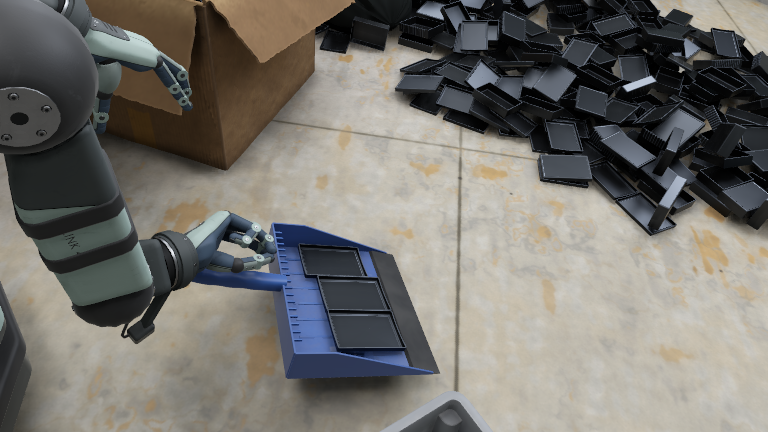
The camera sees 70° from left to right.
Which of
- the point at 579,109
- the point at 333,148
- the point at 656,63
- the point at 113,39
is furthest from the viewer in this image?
the point at 656,63

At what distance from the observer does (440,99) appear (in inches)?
50.79

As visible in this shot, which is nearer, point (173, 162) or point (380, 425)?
point (380, 425)

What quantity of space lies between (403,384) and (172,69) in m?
0.516

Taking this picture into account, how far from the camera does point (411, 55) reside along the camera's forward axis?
4.761 feet

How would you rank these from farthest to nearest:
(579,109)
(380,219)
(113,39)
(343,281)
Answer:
(579,109) → (380,219) → (343,281) → (113,39)

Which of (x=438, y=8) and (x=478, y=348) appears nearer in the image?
(x=478, y=348)

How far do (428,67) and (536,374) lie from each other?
79.8 cm

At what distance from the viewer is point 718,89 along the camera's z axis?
1325 millimetres

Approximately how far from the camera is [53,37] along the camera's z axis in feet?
0.975

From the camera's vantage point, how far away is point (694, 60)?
1.544 m

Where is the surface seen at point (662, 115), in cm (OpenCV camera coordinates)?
(61.7, -22.3, 122.1)

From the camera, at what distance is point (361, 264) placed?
878mm

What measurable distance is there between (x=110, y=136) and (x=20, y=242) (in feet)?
0.958

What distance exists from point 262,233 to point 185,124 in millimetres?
424

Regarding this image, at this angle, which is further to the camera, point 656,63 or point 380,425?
point 656,63

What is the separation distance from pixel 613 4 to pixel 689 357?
118.8cm

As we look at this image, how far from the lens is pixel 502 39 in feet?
4.794

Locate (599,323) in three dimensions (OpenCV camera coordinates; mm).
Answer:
(353, 176, 902)

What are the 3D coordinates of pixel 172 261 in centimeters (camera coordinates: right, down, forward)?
(-22.2, 4.8, 57.8)

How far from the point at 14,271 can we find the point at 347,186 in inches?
22.30

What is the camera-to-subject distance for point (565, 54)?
146.4 centimetres

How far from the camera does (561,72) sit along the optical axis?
53.09 inches
